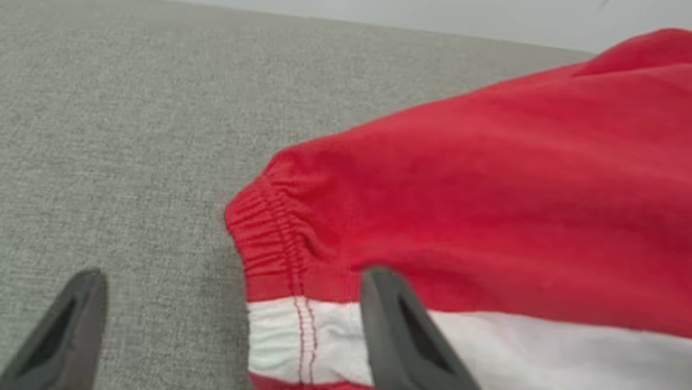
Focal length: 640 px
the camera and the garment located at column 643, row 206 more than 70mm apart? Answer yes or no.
yes
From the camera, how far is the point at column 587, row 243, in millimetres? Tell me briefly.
It's about 170mm away.
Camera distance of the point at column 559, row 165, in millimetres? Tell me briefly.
173mm, roughly.
